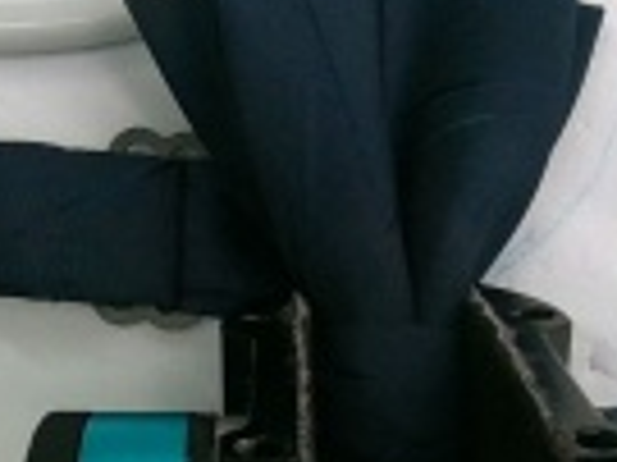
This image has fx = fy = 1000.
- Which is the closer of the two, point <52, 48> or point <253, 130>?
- point <253, 130>
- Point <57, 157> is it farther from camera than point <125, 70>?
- no
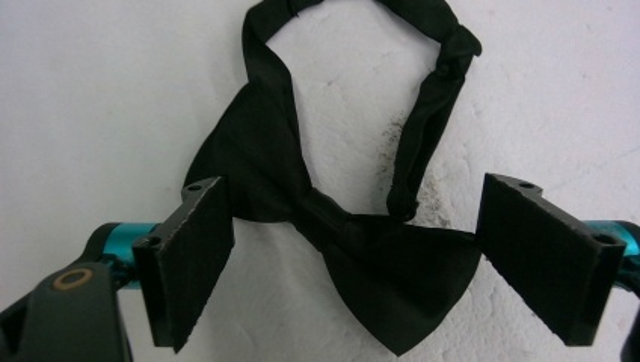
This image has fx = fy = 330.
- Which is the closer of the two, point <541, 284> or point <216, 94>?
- point <541, 284>
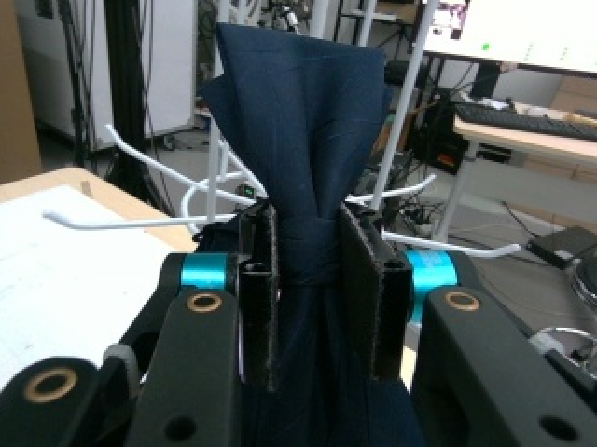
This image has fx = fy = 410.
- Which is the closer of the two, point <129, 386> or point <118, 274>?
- point <129, 386>
